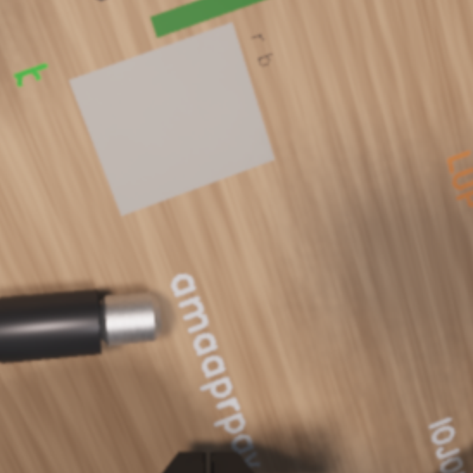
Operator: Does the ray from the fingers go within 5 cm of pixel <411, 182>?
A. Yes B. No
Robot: B
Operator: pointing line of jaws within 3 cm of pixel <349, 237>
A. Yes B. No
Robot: B
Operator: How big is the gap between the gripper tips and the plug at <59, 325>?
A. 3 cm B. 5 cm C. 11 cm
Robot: B
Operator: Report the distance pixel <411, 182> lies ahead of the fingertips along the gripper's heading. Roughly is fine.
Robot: 2 cm
